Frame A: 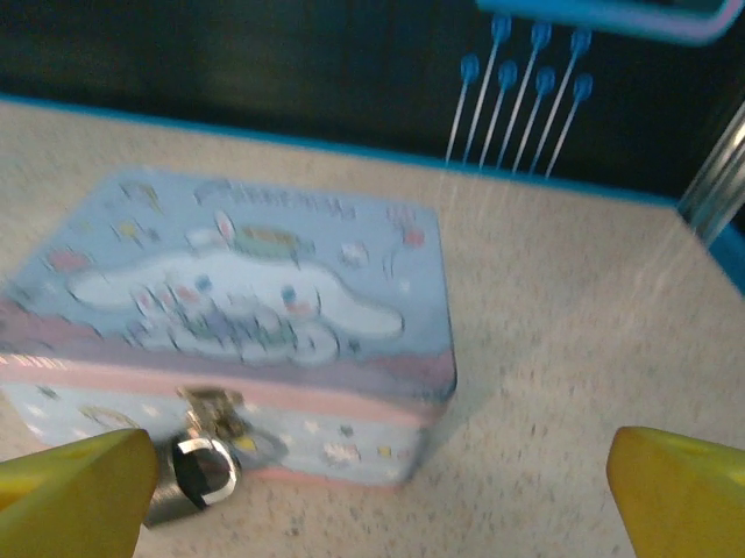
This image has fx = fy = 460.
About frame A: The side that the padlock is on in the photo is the left.
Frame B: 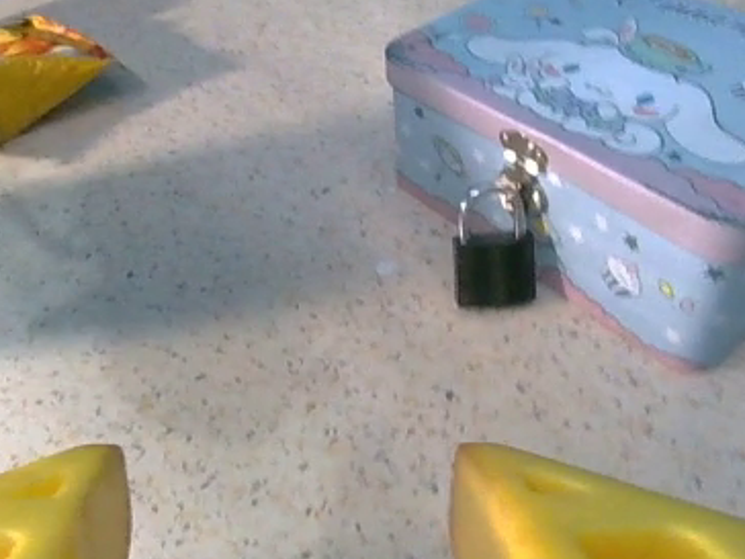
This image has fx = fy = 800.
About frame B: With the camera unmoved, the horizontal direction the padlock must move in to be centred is left.
